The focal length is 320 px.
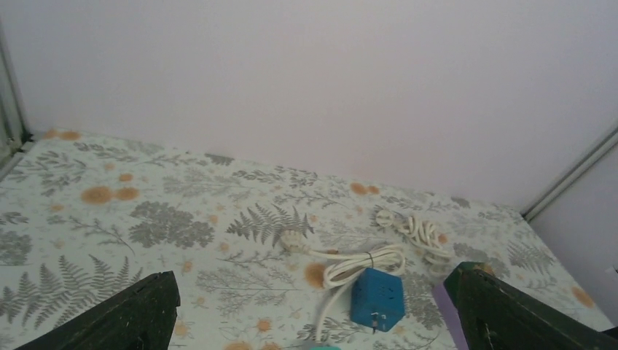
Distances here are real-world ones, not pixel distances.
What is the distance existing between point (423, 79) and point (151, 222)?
529 millimetres

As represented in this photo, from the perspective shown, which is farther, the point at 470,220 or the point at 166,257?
the point at 470,220

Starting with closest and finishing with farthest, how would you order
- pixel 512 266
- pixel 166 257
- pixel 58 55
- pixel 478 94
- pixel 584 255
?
pixel 166 257
pixel 58 55
pixel 478 94
pixel 512 266
pixel 584 255

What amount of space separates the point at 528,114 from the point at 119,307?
806 millimetres

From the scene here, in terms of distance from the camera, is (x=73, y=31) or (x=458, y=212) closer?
(x=73, y=31)

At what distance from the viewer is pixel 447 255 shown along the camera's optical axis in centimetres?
58.6

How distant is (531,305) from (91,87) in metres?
0.641

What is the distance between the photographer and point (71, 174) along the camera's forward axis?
496 mm

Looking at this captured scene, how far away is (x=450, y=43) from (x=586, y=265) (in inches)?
25.15

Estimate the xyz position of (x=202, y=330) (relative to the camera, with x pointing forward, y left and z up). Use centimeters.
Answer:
(38.5, 13.2, -19.3)

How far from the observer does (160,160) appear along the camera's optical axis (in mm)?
581

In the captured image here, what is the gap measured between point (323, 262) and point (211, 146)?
0.317 metres

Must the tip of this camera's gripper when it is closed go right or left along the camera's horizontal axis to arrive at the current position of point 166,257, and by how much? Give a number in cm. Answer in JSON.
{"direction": "left", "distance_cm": 20.4}

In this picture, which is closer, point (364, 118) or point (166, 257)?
point (166, 257)

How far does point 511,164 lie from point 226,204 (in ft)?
2.238

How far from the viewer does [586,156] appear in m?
0.769

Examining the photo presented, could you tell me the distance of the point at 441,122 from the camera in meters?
0.660

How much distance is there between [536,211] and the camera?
2.850 feet

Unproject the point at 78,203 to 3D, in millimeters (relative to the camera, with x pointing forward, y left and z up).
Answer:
(462, 343, -43)

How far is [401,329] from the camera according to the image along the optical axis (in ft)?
1.557

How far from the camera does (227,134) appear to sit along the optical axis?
618mm

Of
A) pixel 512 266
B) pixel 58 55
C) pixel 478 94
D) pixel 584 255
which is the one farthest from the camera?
pixel 584 255

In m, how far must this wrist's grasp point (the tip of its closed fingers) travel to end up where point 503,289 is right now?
0.049

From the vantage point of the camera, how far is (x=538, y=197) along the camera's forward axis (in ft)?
2.830

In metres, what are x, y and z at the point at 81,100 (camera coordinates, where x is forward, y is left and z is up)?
(0.537, 0.393, 0.127)

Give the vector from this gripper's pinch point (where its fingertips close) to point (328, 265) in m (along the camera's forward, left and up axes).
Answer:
(0.428, -0.028, -0.116)

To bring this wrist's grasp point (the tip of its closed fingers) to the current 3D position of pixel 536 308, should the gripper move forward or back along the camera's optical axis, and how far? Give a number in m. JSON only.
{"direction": "back", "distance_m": 0.030}
